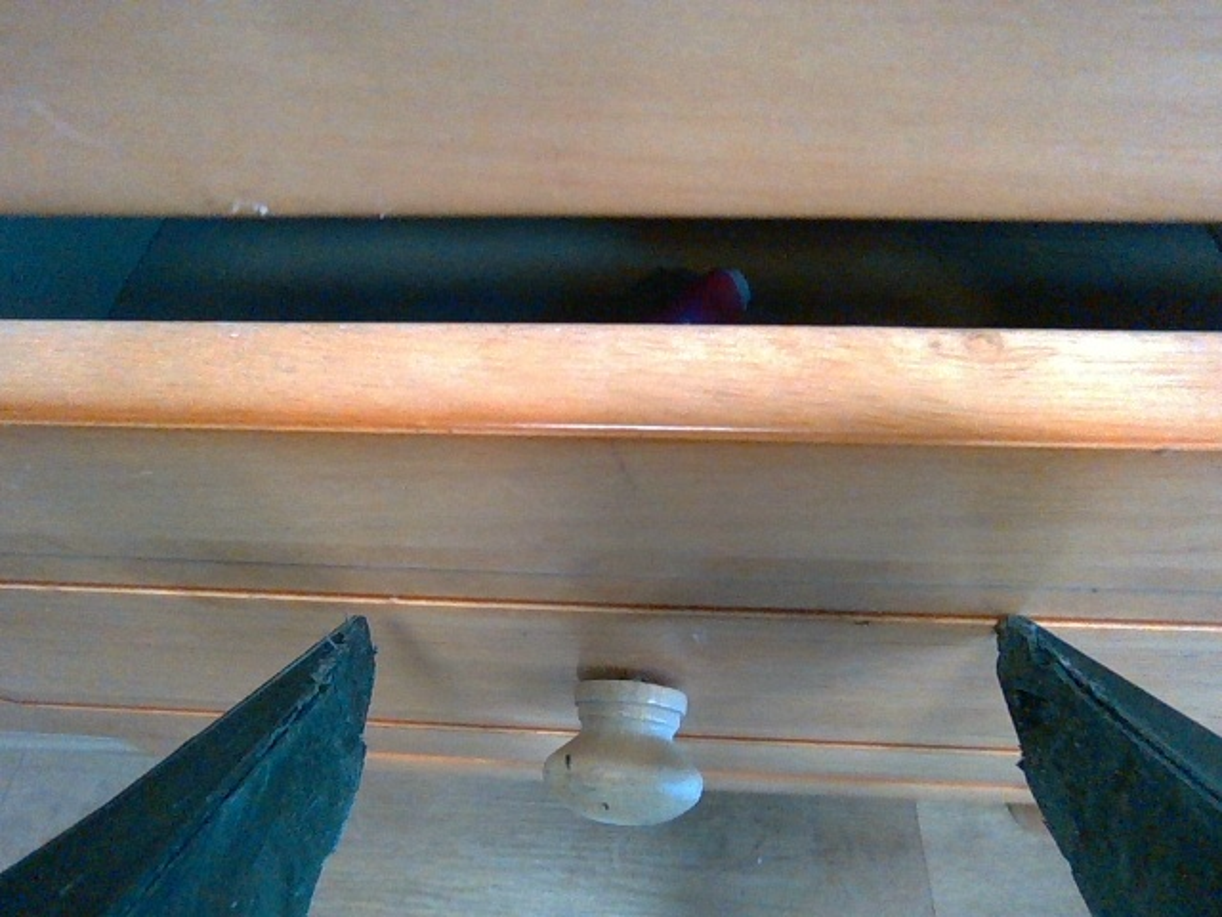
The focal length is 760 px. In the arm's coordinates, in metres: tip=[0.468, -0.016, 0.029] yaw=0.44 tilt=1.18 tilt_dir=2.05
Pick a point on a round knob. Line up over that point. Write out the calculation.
Round knob: pixel (623, 753)
Where the gripper would land: (672, 637)
Gap right in the image ≈ -0.008 m
Gap up in the image ≈ -0.008 m
Image right, in the arm's axes = (cos(yaw), sin(yaw)) = (cos(0.44), sin(0.44)) = (0.905, 0.426)
Image up, in the arm's axes = (-sin(yaw), cos(yaw)) = (-0.426, 0.905)
Move = gap right * image right + gap up * image up = -0.008 * (0.905, 0.426) + (-0.008) * (-0.426, 0.905) = (-0.004, -0.011) m
Target = tip + move = (0.468, -0.016) + (-0.004, -0.011) = (0.464, -0.027) m
Length of the move = sqrt((-0.004)^2 + (-0.011)^2) = 0.012 m
Lined up already (within 0.02 m)? 0.012 < 0.02, so yes
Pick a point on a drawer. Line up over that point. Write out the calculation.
Drawer: pixel (611, 381)
Where the gripper would land: (672, 637)
Gap right in the image ≈ -0.004 m
Gap up in the image ≈ 0.004 m
Image right, in the arm's axes = (cos(yaw), sin(yaw)) = (cos(0.44), sin(0.44)) = (0.905, 0.426)
Image up, in the arm's axes = (-sin(yaw), cos(yaw)) = (-0.426, 0.905)
Move = gap right * image right + gap up * image up = -0.004 * (0.905, 0.426) + 0.004 * (-0.426, 0.905) = (-0.005, 0.002) m
Target = tip + move = (0.468, -0.016) + (-0.005, 0.002) = (0.463, -0.014) m
Length of the move = sqrt((-0.005)^2 + 0.002^2) = 0.005 m
Lined up already (within 0.02 m)? 0.005 < 0.02, so yes
